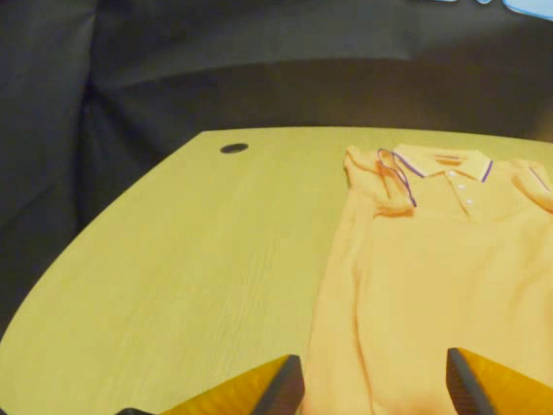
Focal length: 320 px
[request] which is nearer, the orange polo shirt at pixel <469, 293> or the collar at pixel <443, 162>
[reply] Depth-wise, of the orange polo shirt at pixel <469, 293> and the collar at pixel <443, 162>, the nearer is the orange polo shirt.
